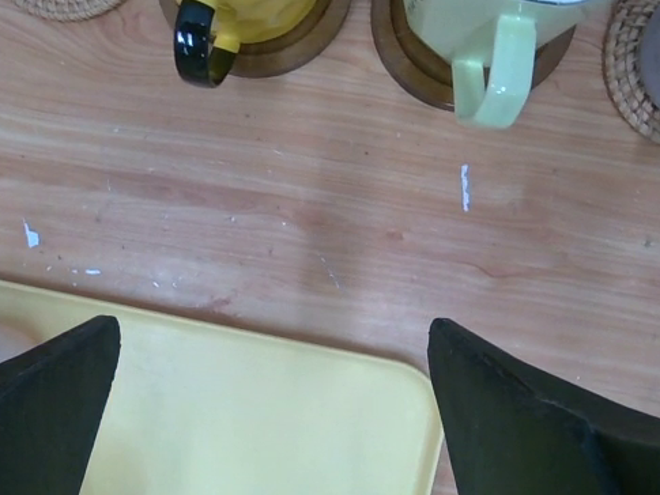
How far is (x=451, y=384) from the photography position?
0.132 meters

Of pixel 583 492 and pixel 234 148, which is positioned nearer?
pixel 583 492

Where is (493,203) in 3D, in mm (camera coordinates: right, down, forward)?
(92, -25, 306)

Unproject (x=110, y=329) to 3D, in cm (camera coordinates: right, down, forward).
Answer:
(-6.1, 2.3, 14.3)

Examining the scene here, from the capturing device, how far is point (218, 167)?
301 millimetres

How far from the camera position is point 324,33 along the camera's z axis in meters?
0.289

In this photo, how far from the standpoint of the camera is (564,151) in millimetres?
306

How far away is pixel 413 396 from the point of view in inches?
11.97

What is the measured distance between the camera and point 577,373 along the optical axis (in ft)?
1.019

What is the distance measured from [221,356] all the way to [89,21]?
0.679 feet

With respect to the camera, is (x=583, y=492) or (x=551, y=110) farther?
(x=551, y=110)

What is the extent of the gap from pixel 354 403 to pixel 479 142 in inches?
6.47

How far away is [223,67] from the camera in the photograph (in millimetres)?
260

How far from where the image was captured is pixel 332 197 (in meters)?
0.303

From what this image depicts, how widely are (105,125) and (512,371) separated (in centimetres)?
27.1

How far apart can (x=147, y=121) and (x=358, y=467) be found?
234mm

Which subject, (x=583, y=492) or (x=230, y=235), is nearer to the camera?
(x=583, y=492)

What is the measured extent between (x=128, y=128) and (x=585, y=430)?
0.286 meters

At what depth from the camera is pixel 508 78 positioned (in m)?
0.195

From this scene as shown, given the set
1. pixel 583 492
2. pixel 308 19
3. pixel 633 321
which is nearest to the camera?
pixel 583 492

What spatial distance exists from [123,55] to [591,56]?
263 mm

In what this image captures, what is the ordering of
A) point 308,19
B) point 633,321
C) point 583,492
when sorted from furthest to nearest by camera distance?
1. point 633,321
2. point 308,19
3. point 583,492

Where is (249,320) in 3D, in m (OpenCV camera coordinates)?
(-0.047, 0.042, 0.304)
